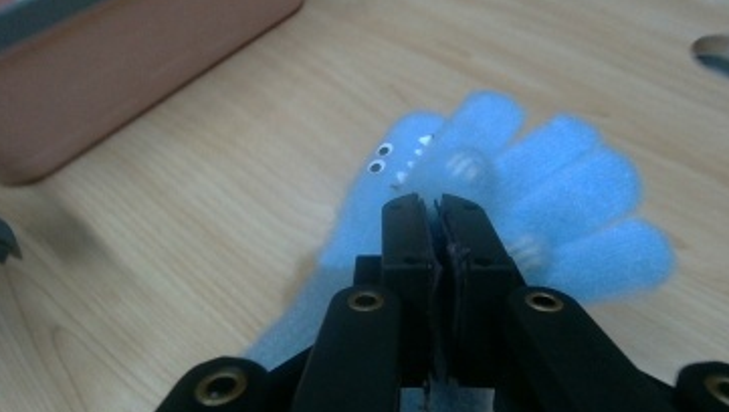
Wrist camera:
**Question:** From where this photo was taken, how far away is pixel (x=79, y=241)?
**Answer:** Pixel (x=79, y=241) sits about 23.7 centimeters away.

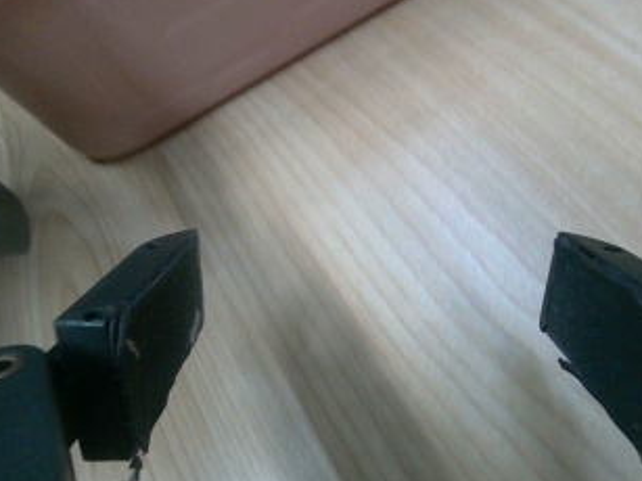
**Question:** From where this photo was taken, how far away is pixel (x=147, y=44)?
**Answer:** Pixel (x=147, y=44) sits about 15.4 centimeters away.

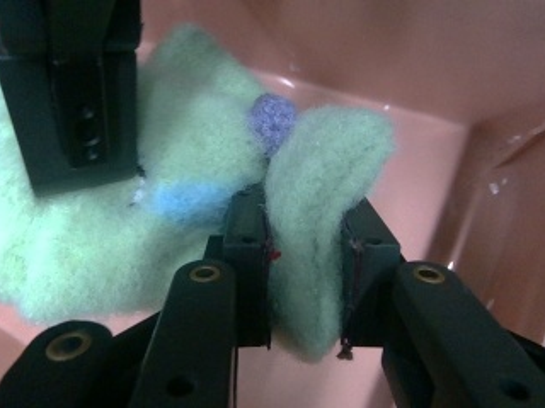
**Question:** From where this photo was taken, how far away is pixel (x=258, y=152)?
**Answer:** Pixel (x=258, y=152) sits about 9.3 centimeters away.

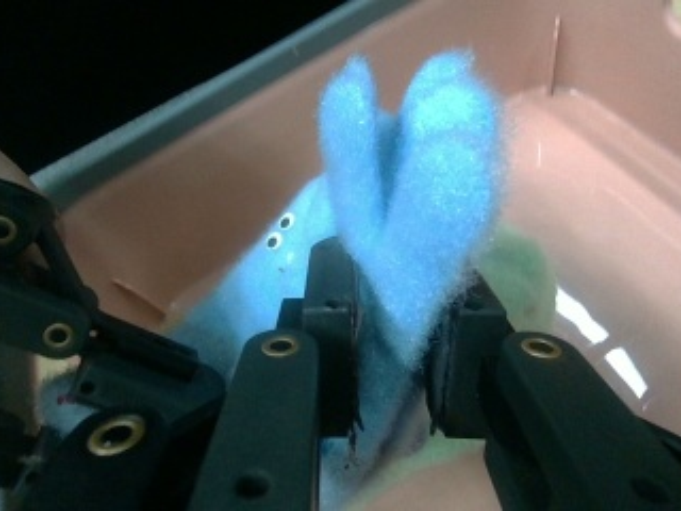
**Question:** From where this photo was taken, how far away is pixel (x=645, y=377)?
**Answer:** Pixel (x=645, y=377) sits about 16.6 centimeters away.

